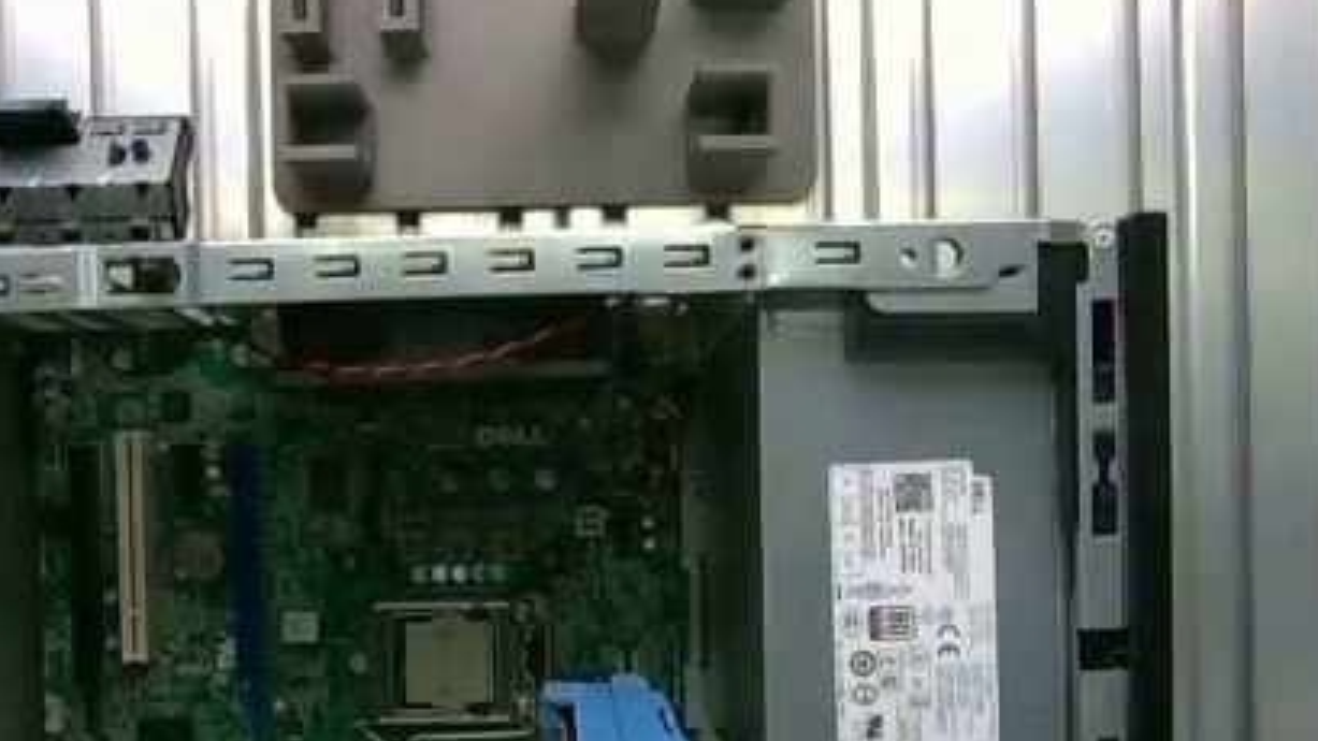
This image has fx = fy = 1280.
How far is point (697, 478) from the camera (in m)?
0.484
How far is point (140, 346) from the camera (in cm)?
48.5
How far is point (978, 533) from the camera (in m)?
0.335
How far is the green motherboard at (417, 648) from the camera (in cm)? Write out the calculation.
Actual size ≈ 24.4 cm
Edge pixels: (45, 656), (683, 643)
Size in pixels = √((683 - 45)² + (656 - 643)²) = 638 px
Distance = focal length · actual size / size in pixels = 1280 · 24.4 / 638 = 49.0 cm
